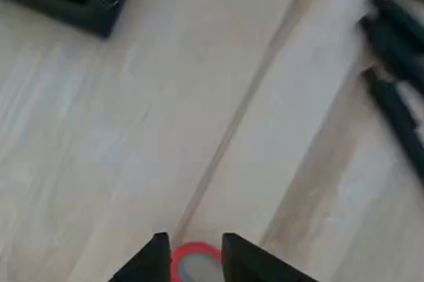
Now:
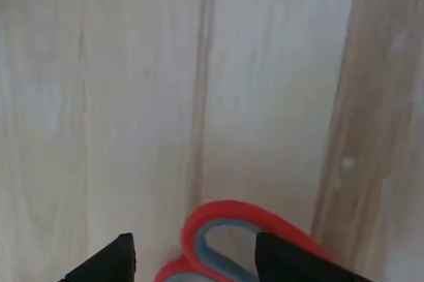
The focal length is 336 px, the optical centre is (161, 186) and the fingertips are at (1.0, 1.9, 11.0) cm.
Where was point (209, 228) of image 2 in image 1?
[188, 259]
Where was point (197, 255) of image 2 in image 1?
[178, 276]
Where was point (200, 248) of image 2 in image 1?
[180, 271]
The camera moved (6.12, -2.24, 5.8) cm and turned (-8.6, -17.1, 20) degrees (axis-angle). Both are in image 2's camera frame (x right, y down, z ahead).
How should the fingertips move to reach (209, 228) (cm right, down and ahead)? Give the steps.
Same point in image 1: (188, 259)
Lens distortion: small
Corrected for the turn = (188, 259) rotated by (8.6, 17.1, -20) degrees = (308, 179)
Parallax in x = 308 - 209 = 99 px
Pixels from centre = 308 - 161 = 147 px
Depth = (focal length * move right - pixels from centre * move ahead) / parallax = (336 * 6.12 - 147 * 5.8) / 99 = (2056.32 - 852.6) / 99 = 1203.72 / 99 = 12.2 cm
Right of the camera = (x - centre x) * depth / focal length = (209 - 161) * 12.2 / 336 = 1.7 cm
Down from the camera = (y - centre y) * depth / focal length = (228 - 186) * 12.2 / 336 = 1.5 cm
From the fingertips = (right, down, depth) - fingertips = (1.7, 1.5, 12.2) - (1.0, 1.9, 11.0) = (0.7, -0.4, 1.2) cm
Between the fingers? maybe
